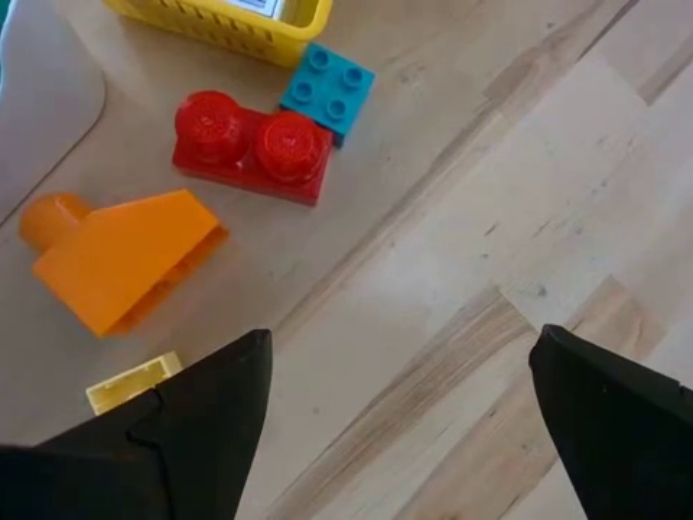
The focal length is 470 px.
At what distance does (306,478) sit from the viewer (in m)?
0.211

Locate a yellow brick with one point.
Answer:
(136,382)

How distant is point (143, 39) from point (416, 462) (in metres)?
0.233

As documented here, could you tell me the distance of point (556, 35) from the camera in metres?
0.237

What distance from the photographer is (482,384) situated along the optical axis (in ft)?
0.726

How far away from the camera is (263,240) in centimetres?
21.7

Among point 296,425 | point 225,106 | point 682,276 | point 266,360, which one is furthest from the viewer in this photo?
point 682,276

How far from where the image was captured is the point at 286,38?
16.8 cm

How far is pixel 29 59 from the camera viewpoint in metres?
0.151

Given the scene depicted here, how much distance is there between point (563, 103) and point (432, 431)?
176mm

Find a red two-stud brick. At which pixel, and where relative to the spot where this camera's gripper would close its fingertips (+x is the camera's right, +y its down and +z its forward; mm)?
[251, 142], offset (-51, -67, 78)

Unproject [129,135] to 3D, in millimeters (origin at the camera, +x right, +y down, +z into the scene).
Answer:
(-98, -56, 214)

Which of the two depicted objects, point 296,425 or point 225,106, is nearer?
point 225,106

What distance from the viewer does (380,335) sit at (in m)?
0.219

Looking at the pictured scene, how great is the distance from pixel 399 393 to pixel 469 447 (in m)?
0.043

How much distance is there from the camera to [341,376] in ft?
0.708

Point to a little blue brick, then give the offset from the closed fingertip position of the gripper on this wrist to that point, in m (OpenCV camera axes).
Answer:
(328, 88), offset (-0.021, -0.094, 0.094)

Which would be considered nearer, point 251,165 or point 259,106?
point 251,165

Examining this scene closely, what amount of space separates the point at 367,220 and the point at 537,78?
0.376 ft

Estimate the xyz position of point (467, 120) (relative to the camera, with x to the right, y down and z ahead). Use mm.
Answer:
(60, -69, 230)
